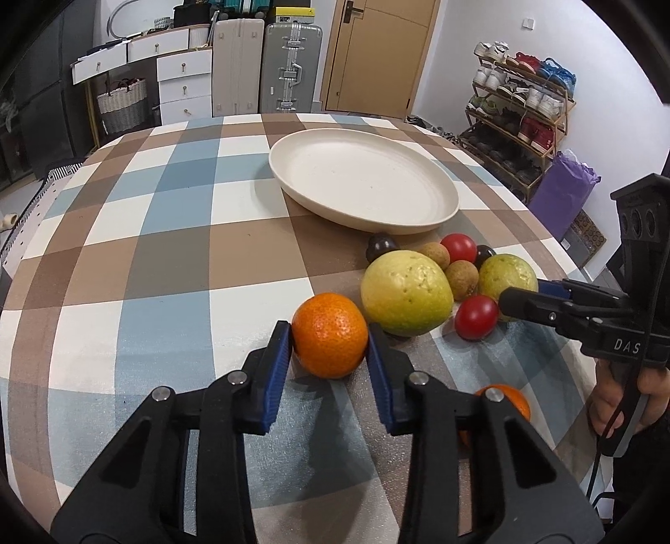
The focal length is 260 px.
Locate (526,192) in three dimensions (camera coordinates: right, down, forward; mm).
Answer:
(1150, -403, 1124)

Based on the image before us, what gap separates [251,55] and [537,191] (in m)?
1.815

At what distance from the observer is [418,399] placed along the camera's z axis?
0.231ft

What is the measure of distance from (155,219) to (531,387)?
1.100 ft

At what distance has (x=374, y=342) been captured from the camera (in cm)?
10.4

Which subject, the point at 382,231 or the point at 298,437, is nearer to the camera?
the point at 298,437

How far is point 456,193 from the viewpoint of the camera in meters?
0.237

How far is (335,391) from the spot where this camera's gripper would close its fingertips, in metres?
0.034

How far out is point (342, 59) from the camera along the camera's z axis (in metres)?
1.633

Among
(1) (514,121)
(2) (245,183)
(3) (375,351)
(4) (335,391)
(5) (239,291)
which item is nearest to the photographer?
(3) (375,351)

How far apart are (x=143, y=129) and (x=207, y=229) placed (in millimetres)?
1713

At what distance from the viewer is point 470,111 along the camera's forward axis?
1.275 metres

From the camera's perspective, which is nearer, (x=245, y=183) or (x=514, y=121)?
(x=245, y=183)

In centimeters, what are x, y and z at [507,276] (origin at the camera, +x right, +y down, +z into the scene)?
(12.2, 1.0, 14.4)

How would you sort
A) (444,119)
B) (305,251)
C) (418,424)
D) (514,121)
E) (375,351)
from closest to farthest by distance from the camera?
(418,424), (375,351), (305,251), (514,121), (444,119)

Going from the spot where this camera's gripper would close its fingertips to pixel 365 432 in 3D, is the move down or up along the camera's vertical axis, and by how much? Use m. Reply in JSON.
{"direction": "down", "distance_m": 0.052}

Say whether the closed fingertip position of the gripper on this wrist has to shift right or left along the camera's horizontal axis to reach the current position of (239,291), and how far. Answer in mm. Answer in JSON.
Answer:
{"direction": "left", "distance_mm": 55}

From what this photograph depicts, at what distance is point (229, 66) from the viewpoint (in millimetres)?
1105

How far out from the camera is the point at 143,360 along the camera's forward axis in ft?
0.365

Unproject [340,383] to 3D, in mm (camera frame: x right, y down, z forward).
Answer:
(7, 64, 127)

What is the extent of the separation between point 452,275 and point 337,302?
0.099 m

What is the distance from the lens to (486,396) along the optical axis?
0.063 m

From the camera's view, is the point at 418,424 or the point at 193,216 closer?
the point at 418,424

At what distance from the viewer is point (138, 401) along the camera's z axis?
0.095 m

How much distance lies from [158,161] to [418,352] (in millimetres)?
342

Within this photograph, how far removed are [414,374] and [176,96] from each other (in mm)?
1753

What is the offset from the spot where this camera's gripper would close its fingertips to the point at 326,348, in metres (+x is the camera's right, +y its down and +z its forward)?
(0.000, 0.000, -0.029)
